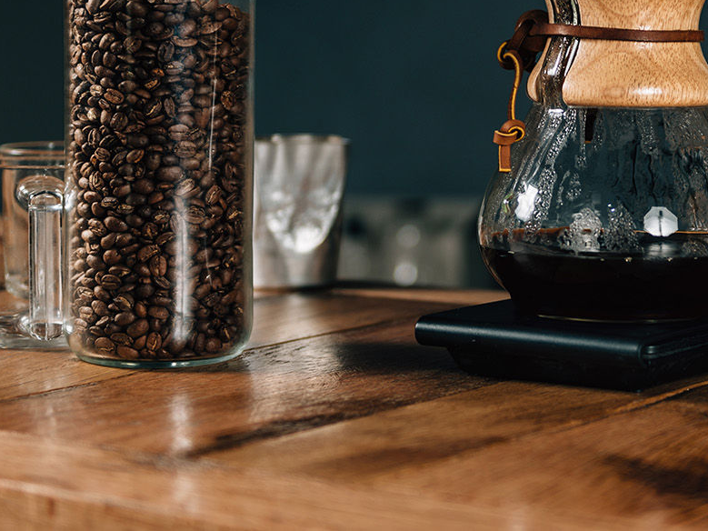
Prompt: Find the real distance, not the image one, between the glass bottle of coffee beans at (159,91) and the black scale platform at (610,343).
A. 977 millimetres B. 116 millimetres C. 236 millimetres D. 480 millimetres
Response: C

